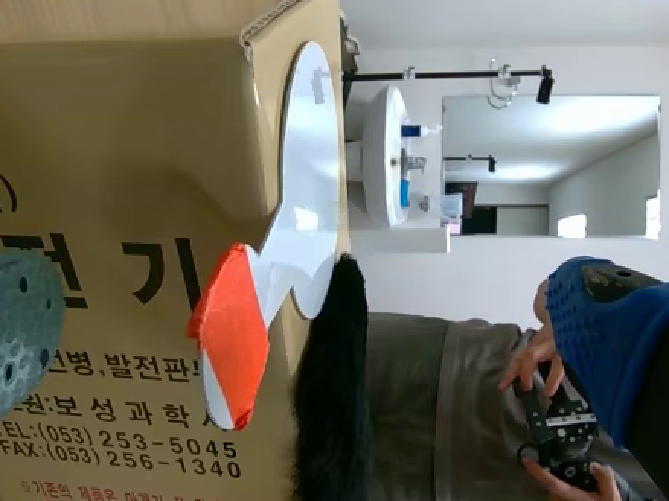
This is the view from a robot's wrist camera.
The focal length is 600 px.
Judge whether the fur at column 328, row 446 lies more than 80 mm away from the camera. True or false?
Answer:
True
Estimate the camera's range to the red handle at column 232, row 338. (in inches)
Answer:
From where the picture was taken, the red handle at column 232, row 338 is about 3.7 in away.
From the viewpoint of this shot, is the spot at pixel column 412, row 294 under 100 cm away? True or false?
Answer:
False
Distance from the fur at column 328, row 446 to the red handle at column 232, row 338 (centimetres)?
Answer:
The distance separating the red handle at column 232, row 338 and the fur at column 328, row 446 is roughly 6.9 cm.
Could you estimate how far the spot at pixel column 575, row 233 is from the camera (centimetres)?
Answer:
The z-distance from the camera to the spot at pixel column 575, row 233 is 250.1 cm.
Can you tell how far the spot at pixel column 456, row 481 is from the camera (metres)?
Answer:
The range from the camera to the spot at pixel column 456, row 481 is 1.023 m.
